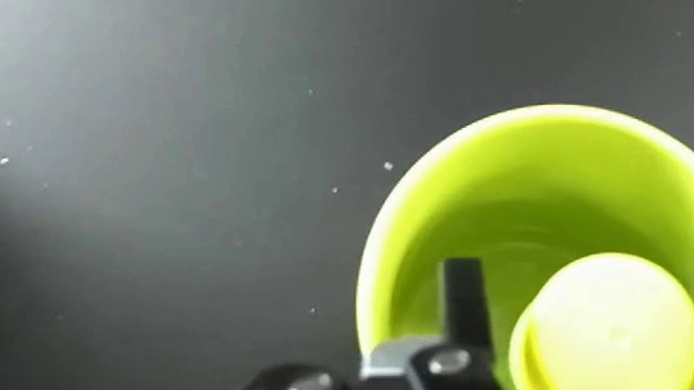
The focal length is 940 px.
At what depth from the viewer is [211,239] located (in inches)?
11.49

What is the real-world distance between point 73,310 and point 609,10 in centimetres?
19.5

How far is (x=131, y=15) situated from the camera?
1.039 ft

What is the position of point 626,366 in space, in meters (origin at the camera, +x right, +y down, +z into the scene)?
(0.047, 0.029, 0.152)

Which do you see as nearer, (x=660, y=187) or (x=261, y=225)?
(x=660, y=187)

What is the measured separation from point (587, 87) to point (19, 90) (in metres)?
0.182

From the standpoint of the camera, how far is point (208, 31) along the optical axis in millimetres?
313

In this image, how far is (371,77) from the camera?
1.001 feet

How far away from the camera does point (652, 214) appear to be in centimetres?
21.0

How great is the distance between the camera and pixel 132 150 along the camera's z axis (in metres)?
0.302

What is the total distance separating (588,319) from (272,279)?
0.146 meters

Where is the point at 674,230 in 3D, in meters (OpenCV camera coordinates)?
(0.074, 0.008, 0.206)

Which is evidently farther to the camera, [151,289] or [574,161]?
[151,289]

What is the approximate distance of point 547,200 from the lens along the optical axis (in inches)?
9.38

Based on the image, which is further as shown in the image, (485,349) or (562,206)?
(562,206)

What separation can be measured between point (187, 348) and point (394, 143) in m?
0.089

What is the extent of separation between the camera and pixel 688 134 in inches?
11.53

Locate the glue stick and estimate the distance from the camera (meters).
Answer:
[616, 340], 0.154 meters
